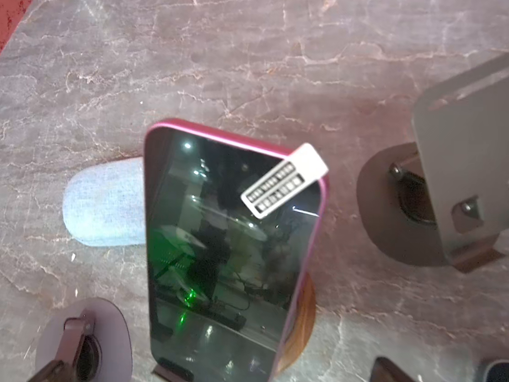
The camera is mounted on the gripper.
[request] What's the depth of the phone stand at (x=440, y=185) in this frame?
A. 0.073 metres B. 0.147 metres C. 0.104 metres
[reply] B.
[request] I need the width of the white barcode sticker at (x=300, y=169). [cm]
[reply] 1.1 centimetres
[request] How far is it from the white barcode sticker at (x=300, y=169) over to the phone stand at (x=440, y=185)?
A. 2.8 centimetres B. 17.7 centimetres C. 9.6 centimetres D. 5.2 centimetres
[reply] C.
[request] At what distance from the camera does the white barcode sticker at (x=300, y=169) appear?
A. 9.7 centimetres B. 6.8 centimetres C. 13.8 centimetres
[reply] A.
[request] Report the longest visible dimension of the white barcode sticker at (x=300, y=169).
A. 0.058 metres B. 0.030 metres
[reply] B.
